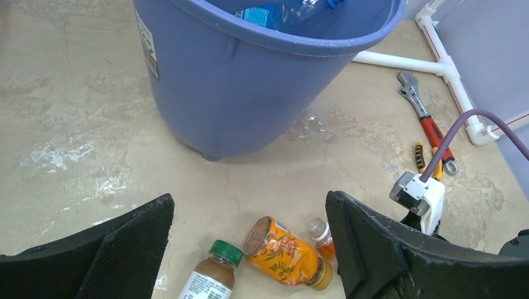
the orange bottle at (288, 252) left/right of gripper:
right
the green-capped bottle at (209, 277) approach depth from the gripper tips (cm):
1.3
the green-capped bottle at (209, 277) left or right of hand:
left
